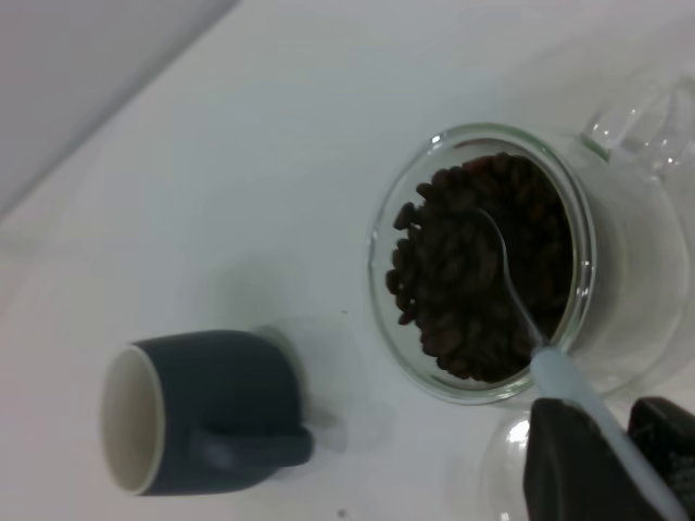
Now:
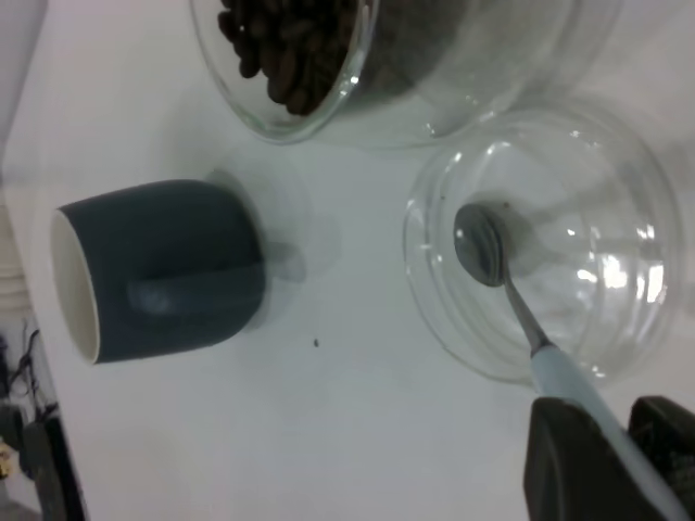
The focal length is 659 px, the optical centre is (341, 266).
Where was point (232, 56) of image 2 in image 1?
[395, 308]
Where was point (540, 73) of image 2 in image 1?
[616, 363]
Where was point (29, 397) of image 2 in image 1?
out of view
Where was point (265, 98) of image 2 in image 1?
[417, 347]
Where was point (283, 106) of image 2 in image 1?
[433, 359]
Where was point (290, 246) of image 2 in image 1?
[334, 417]
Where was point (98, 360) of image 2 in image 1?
[141, 494]
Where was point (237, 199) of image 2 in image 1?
[286, 359]
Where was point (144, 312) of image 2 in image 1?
[204, 461]
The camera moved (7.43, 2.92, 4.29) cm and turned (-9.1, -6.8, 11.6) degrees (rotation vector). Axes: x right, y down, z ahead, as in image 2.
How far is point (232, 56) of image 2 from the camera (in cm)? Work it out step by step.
In image 1: (395, 308)
Lens distortion: small
Corrected for the turn = (395, 308) rotated by (9.1, 6.8, -11.6) degrees = (472, 183)
Disparity in x = 472 - 232 = 240 px
Pixels from centre = 472 - 341 = 131 px
Depth = (focal length · move right - pixels from centre · move ahead) / disparity = (659 · 7.43 - 131 · 4.29) / 240 = (4896.37 - 561.99) / 240 = 4334.38 / 240 = 18.1 cm
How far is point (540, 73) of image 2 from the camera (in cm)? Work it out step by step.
In image 1: (616, 363)
Lens distortion: small
Corrected for the turn = (616, 363) rotated by (9.1, 6.8, -11.6) degrees = (716, 192)
Disparity in x = 716 - 540 = 176 px
Pixels from centre = 716 - 341 = 375 px
Depth = (focal length · move right - pixels from centre · move ahead) / disparity = (659 · 7.43 - 375 · 4.29) / 176 = (4896.37 - 1608.75) / 176 = 3287.62 / 176 = 18.7 cm
